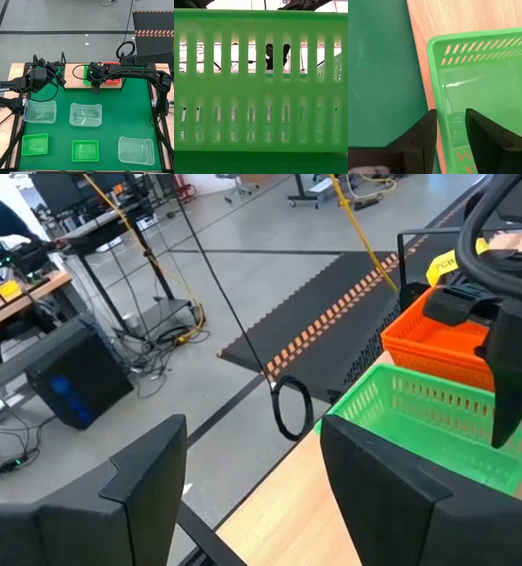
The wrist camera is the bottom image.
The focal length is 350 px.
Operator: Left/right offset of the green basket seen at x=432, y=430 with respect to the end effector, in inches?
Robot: Right: 7.9 in
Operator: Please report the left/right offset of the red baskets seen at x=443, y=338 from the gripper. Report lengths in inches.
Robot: Right: 10.0 in
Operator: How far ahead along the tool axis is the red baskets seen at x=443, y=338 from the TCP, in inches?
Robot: Approximately 12.3 in
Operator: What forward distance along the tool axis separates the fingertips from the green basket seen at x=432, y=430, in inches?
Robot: Approximately 8.5 in
